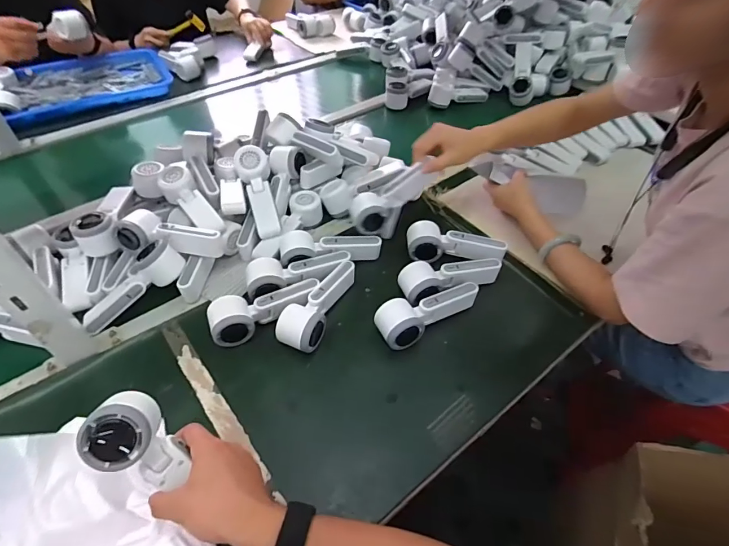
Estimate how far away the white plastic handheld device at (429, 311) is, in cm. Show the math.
Edges: (385, 342), (476, 284)
Real size ≈ 16.4 cm
Size in the image = √((476 − 385)² + (342 − 284)²) = 108 px
Focal length ≈ 410 px
Depth = focal length × real size ÷ size in the image = 410 × 16.4 ÷ 108 = 62.3 cm
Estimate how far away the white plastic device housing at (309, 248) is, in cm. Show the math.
Edges: (279, 248), (381, 243)
Real size ≈ 17.4 cm
Size in the image = √((381 − 279)² + (248 − 243)²) = 102 px
Depth = focal length × real size ÷ size in the image = 410 × 17.4 ÷ 102 = 69.9 cm
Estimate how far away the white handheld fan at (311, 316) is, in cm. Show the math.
Edges: (348, 260), (297, 350)
Real size ≈ 15.6 cm
Size in the image = √((348 − 297)² + (350 − 260)²) = 103 px
Depth = focal length × real size ÷ size in the image = 410 × 15.6 ÷ 103 = 62.1 cm
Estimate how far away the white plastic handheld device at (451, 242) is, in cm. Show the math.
Edges: (406, 237), (506, 252)
Real size ≈ 17.3 cm
Size in the image = √((506 − 406)² + (252 − 237)²) = 101 px
Depth = focal length × real size ÷ size in the image = 410 × 17.3 ÷ 101 = 70.2 cm
